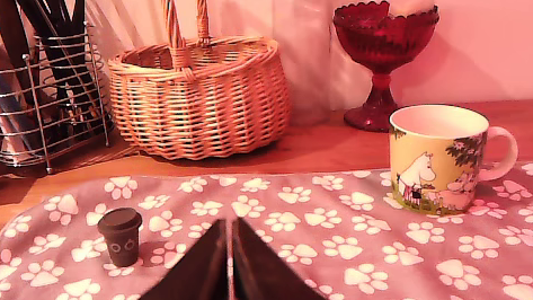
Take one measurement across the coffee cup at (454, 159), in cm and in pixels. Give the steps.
Physical span ≈ 10.1 cm
Opposite edges: (454, 106), (454, 213)
Span in the image = 213 − 106 = 107 px
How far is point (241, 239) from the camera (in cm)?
11.8
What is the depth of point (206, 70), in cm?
53.8
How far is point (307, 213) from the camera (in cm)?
45.9
